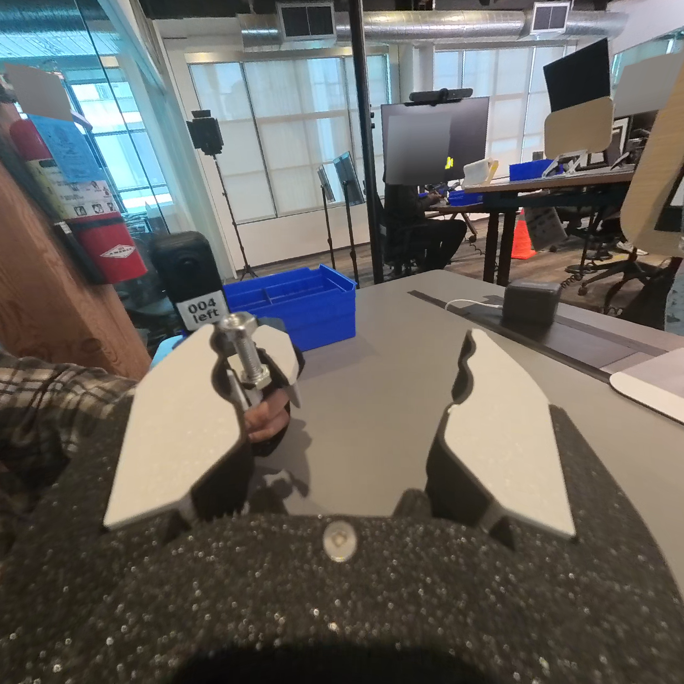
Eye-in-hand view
Can you tell how far the point at <627, 381> is from the camera?
=> 0.33 meters
The point at <165, 226> is how far from the camera?
=> 3.82 meters
Between the point at <578, 213> and the point at <316, 79>, which is at greater depth?
=> The point at <316, 79>
Is it the point at <596, 465> or the point at <192, 357> that's closer to the camera?
=> The point at <596, 465>
What's the depth to the point at <15, 5>?
=> 2.46 meters
